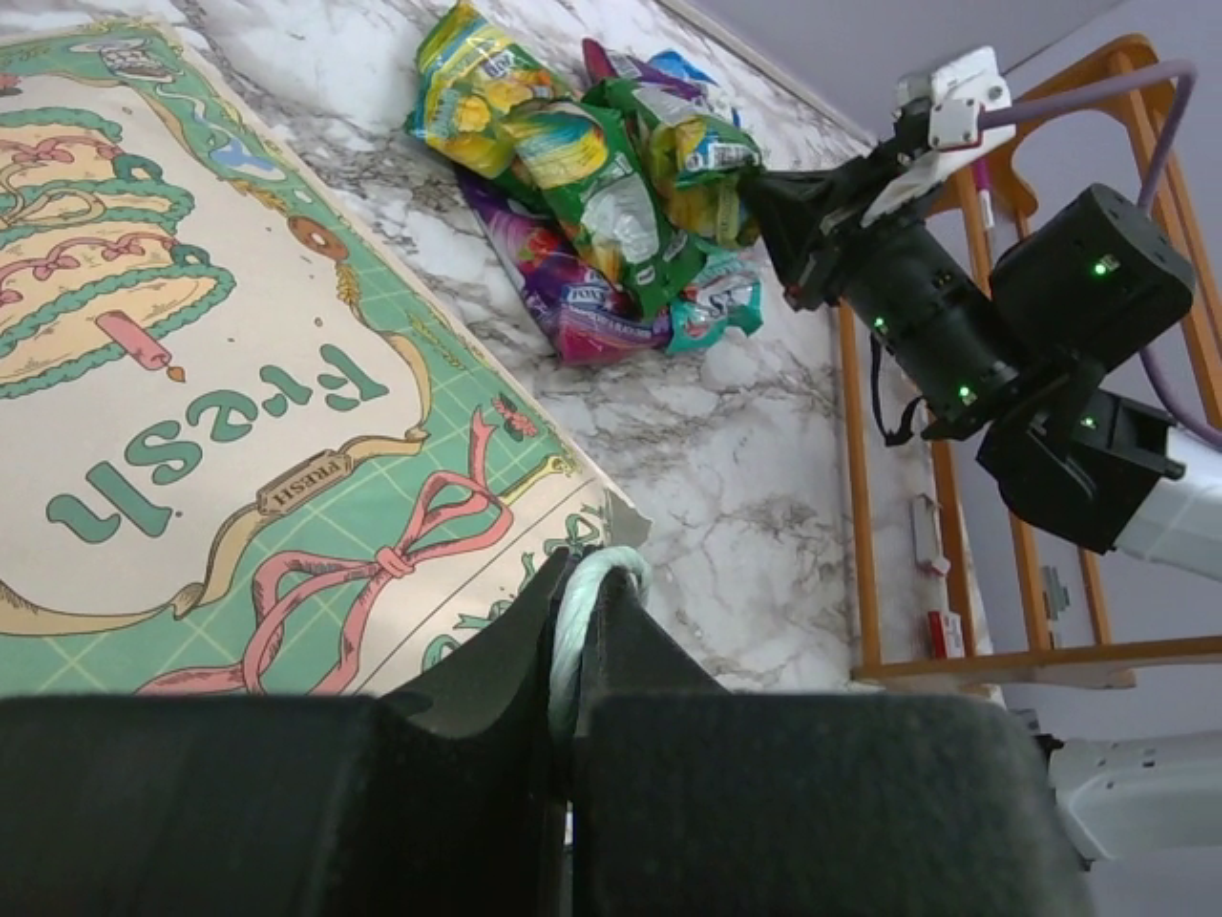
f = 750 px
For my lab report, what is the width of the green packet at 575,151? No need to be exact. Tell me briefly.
roughly 0.06m
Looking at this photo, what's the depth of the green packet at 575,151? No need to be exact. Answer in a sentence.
I'd say 0.45m.
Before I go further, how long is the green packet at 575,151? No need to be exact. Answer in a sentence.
I'd guess 0.14m.
